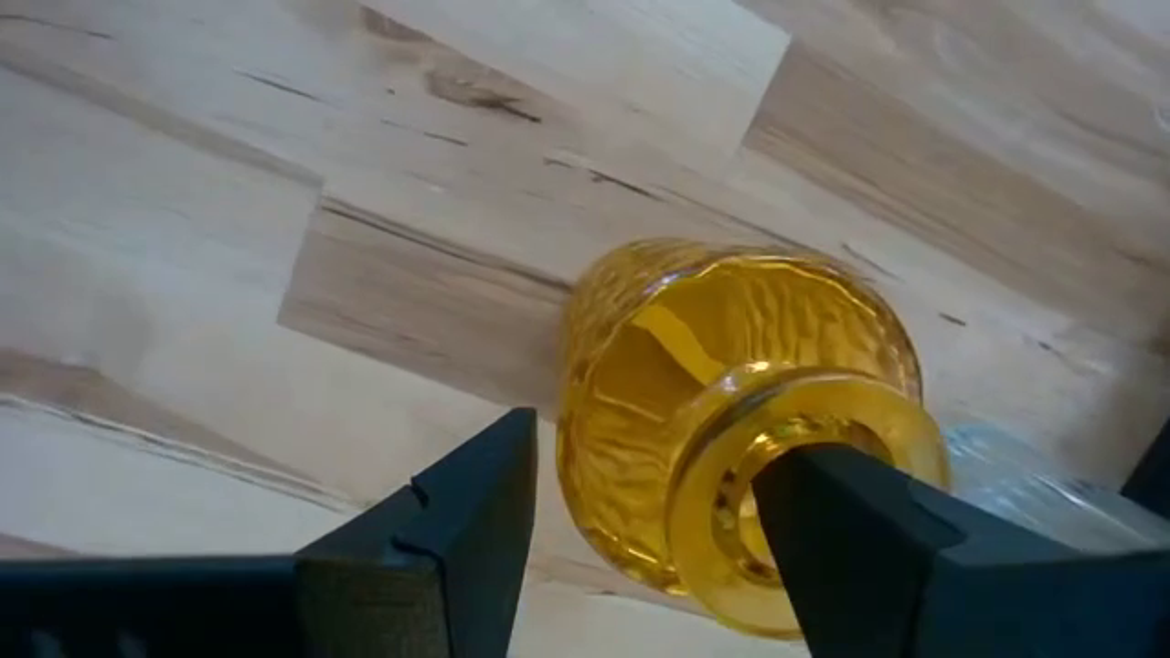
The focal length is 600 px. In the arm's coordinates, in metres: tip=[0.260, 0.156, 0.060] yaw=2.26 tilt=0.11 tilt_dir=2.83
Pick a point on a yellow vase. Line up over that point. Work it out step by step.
Yellow vase: at (741, 359)
Spot straight below the gripper: (654, 431)
Offset right in the picture ≈ 0.013 m
Offset up in the picture ≈ 0.016 m
Picture right, in the arm's axes = (cos(yaw), sin(yaw)) = (cos(2.26), sin(2.26)) = (-0.636, 0.772)
Picture up, in the arm's axes = (-sin(yaw), cos(yaw)) = (-0.772, -0.636)
Move = offset right × picture right + offset up × picture up = 0.013 × (-0.636, 0.772) + 0.016 × (-0.772, -0.636) = (-0.021, 0.000) m
Target = tip + move = (0.260, 0.156) + (-0.021, 0.000) = (0.239, 0.156) m
Distance to move = √((-0.021)² + 0.000²) = 0.021 m
Lined up before moving (within 0.02 m)? 0.021 ≥ 0.02, so no
